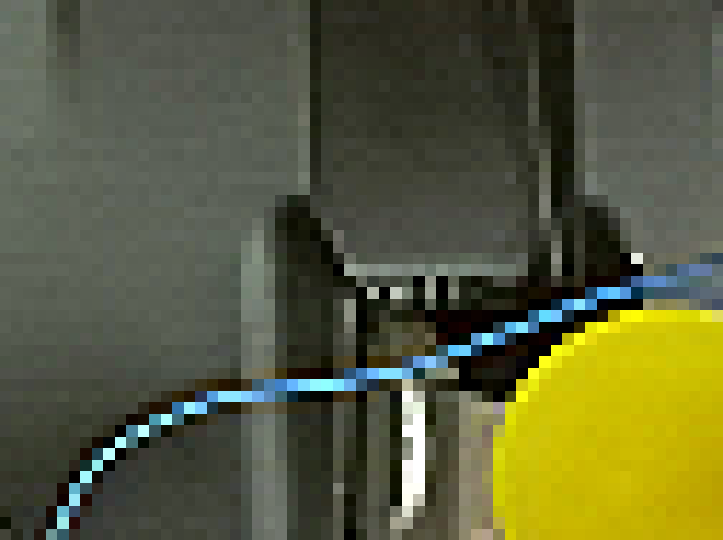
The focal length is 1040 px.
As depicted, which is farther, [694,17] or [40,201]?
[694,17]

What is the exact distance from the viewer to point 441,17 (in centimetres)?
64.0

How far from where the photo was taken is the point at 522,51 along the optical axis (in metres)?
0.667

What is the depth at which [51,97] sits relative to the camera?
19.24 inches

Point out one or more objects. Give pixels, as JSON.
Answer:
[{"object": "thin blue cable", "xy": [269, 396]}]

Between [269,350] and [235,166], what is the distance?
95mm

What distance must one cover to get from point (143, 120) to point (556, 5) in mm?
288

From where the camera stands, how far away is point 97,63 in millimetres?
499

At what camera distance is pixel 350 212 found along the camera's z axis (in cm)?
59.3

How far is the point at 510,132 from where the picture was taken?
65.8 centimetres

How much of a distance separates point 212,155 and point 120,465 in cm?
15.8

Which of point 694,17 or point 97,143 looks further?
point 694,17

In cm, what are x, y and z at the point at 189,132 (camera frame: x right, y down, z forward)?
(-8.6, -6.9, 51.9)

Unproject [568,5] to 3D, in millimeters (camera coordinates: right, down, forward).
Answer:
(130, -167, 650)

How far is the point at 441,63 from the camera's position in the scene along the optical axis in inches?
25.04

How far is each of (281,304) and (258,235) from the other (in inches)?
1.48

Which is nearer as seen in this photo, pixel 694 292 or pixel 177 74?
pixel 177 74

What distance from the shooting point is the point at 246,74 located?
53.5 cm
